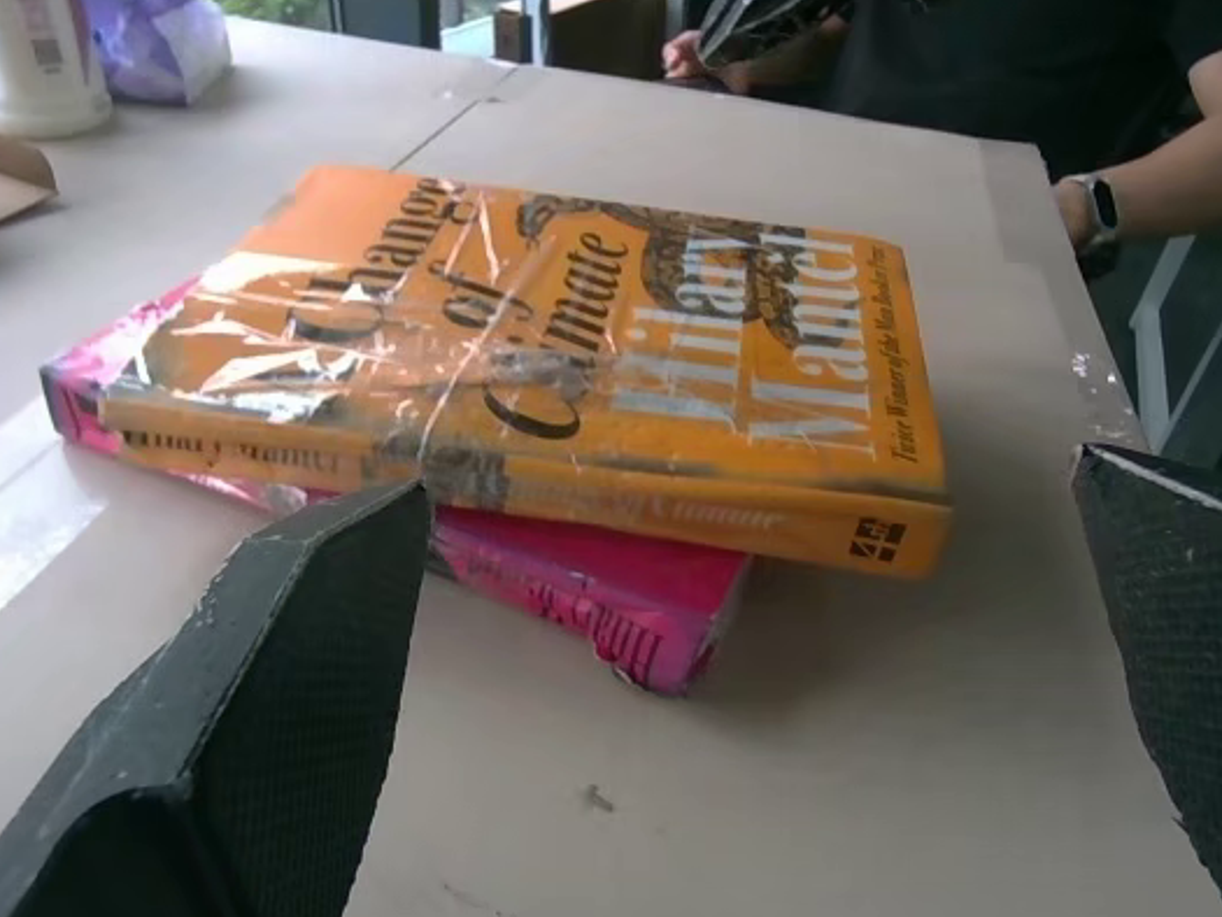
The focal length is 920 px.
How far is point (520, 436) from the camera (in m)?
0.229
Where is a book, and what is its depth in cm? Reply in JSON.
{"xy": [685, 378], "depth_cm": 25.1}
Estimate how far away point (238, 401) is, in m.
0.238
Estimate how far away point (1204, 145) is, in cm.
75.1
